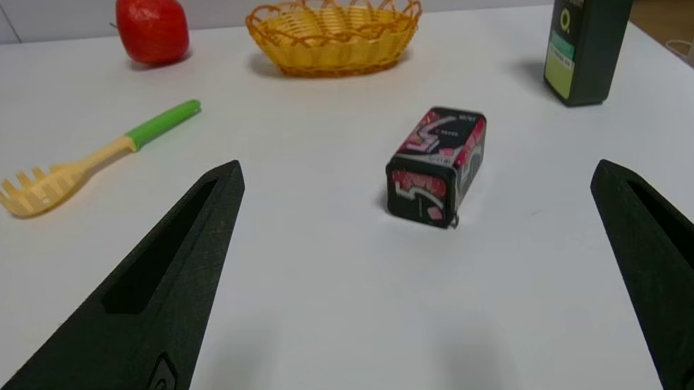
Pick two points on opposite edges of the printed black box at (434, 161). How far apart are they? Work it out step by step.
Real size ≈ 8.0 cm
Edges: (411, 220), (456, 109)
Size in pixels = √((456 - 411)² + (220 - 109)²) = 120 px
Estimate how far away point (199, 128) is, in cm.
41.7
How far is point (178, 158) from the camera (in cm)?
38.0
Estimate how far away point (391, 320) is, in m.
0.23
